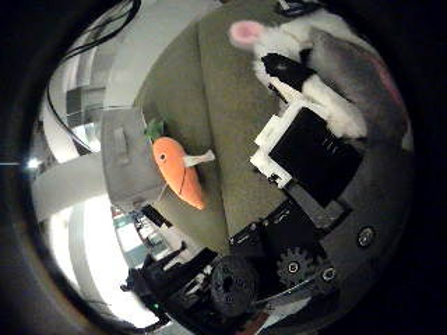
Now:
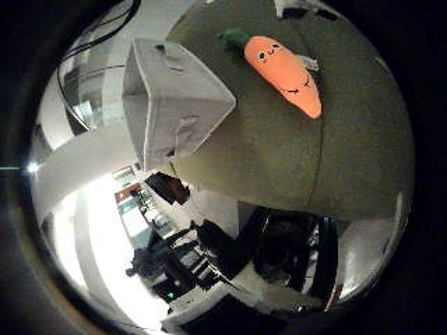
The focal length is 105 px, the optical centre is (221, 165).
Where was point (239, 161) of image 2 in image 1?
[182, 214]
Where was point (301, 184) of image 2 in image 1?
[218, 241]
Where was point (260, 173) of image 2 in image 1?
[194, 226]
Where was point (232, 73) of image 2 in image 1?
hidden
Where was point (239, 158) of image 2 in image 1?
[181, 213]
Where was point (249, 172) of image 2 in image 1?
[188, 223]
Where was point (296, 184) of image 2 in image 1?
[215, 240]
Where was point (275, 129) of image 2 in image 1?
hidden
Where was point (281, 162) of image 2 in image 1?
[201, 224]
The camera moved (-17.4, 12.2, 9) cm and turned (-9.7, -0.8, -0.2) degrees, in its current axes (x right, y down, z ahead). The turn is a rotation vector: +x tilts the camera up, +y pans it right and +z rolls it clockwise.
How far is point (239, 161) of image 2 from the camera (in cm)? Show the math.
In image 1: (182, 214)
Lens distortion: too large to triangulate
Estimated depth ≈ 26.0 cm
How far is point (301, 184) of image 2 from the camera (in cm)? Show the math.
In image 1: (218, 241)
Lens distortion: too large to triangulate
Estimated depth ≈ 18.9 cm
